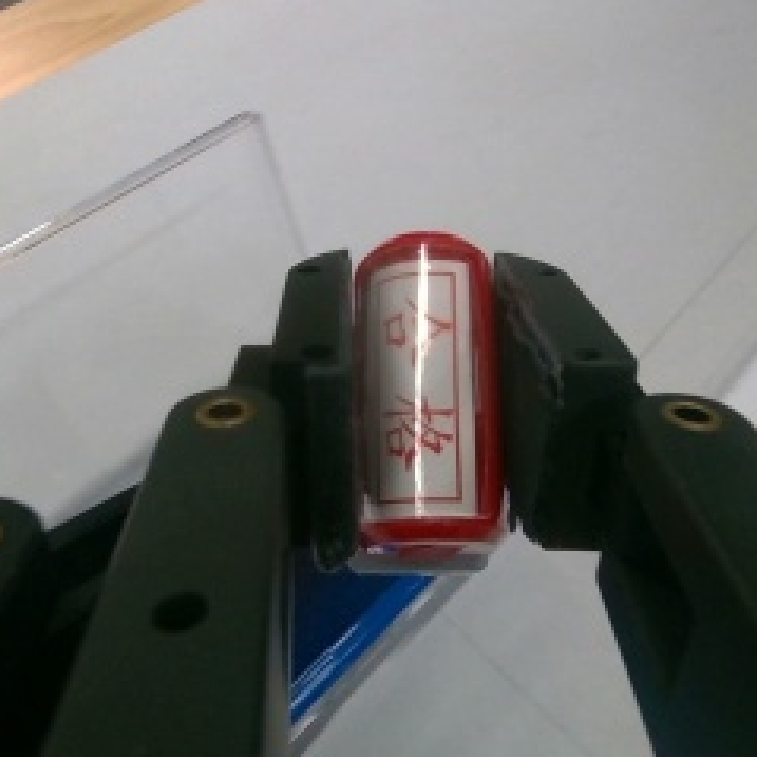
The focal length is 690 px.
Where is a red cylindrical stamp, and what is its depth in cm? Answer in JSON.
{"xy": [422, 277], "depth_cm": 10.6}
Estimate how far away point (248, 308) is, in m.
0.27
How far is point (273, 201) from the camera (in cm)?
29.9
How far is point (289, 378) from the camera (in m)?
0.09
